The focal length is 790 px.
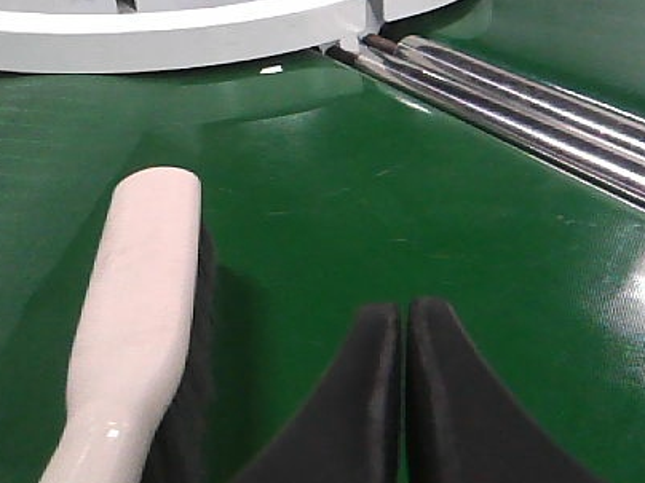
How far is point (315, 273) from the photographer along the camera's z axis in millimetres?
389

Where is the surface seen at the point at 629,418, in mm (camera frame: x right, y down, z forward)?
(117, 67, 301)

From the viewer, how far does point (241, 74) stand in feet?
1.957

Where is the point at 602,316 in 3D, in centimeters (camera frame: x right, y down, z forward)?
(12.5, 3.4, 34.8)

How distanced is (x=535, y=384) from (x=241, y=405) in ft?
0.383

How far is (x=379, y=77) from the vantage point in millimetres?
593

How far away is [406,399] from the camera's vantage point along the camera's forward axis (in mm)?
109

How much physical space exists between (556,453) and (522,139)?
43.5 centimetres

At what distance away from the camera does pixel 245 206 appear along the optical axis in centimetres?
44.2

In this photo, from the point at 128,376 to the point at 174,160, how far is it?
25.6cm

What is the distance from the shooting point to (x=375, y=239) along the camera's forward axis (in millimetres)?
409

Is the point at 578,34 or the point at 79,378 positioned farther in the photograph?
the point at 578,34

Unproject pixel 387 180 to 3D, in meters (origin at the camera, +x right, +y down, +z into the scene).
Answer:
(0.037, -0.035, 0.455)

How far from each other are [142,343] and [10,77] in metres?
0.406

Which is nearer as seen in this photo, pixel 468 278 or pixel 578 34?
pixel 468 278

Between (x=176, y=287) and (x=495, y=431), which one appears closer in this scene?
(x=495, y=431)

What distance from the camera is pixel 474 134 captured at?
0.500 metres

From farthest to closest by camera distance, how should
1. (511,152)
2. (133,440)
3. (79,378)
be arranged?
(511,152) → (79,378) → (133,440)

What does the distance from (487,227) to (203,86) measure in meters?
0.264

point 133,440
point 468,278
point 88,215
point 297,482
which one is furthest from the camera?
point 88,215

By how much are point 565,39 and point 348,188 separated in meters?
0.303

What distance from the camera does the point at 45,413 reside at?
327 mm

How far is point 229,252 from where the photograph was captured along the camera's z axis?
40.8 cm
